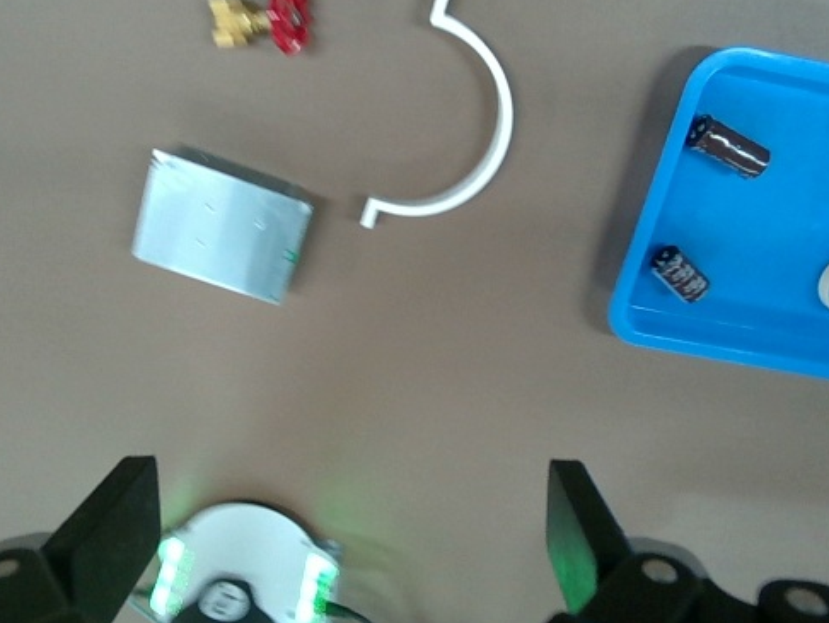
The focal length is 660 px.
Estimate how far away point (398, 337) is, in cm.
62.7
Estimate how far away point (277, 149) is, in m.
0.56
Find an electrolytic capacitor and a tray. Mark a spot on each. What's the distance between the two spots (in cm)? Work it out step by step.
Electrolytic capacitor: pixel (713, 139), depth: about 52.2 cm
Tray: pixel (761, 236), depth: about 58.2 cm
Difference across the image: about 10.5 cm
Depth difference = 58.2 - 52.2 = 6.0 cm
Total distance = sqrt(difference across the image^2 + depth difference^2) = sqrt(10.5^2 + 6.0^2) = 12.1 cm
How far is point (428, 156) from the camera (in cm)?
56.1
